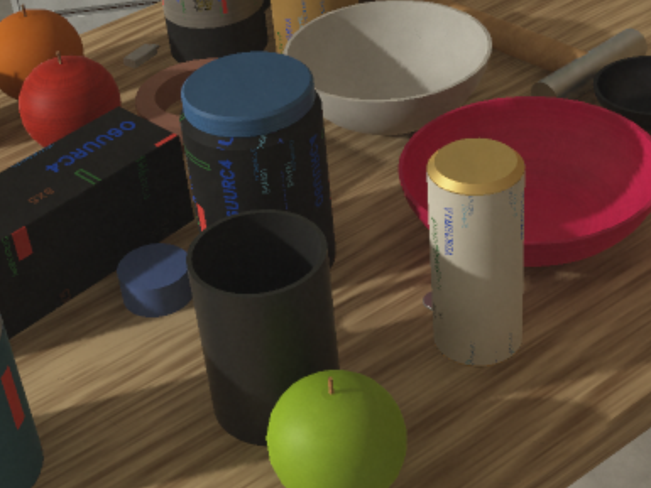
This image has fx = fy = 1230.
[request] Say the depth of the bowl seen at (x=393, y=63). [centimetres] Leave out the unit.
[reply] 101.3
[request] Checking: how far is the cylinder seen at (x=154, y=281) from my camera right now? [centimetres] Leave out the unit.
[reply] 79.3
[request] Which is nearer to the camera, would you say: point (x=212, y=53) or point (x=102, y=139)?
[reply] point (x=102, y=139)
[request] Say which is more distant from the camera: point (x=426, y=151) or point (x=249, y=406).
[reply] point (x=426, y=151)
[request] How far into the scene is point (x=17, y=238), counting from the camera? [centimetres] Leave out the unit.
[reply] 76.6
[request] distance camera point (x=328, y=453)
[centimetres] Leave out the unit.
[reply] 62.1
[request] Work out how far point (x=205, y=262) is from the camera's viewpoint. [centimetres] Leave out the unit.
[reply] 69.1
